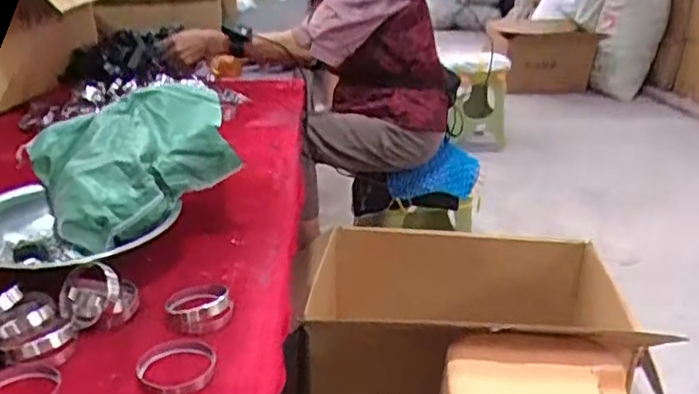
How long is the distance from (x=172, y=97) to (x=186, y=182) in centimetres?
17.0

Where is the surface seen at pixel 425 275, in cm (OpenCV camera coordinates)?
(19.4, 20.0, 165.6)

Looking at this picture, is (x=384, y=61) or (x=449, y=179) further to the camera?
(x=449, y=179)

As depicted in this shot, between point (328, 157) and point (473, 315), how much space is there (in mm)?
644

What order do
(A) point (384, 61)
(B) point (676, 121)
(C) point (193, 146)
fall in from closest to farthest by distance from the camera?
(C) point (193, 146)
(A) point (384, 61)
(B) point (676, 121)

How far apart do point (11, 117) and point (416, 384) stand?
92.7 cm

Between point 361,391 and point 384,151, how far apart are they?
512 millimetres

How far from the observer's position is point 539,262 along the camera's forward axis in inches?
63.60

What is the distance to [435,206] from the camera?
161.9 cm

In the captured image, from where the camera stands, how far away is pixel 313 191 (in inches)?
58.06

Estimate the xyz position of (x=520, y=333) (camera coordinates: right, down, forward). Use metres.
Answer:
(0.288, 0.229, 1.091)

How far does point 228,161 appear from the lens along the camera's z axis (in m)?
0.827

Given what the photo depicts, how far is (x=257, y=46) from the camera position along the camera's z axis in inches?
52.50

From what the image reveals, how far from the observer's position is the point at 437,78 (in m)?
1.366

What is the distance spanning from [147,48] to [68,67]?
19.5 centimetres

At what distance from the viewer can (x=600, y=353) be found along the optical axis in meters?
1.052

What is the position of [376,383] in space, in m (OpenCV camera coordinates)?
(0.053, 0.359, 1.248)

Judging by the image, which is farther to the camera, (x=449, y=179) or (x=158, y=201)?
(x=449, y=179)

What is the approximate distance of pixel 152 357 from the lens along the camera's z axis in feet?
1.972

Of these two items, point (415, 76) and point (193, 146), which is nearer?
point (193, 146)

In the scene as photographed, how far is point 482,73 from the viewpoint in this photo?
6.234ft

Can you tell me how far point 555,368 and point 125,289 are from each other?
675mm

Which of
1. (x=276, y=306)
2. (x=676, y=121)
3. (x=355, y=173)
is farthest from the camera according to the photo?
(x=676, y=121)
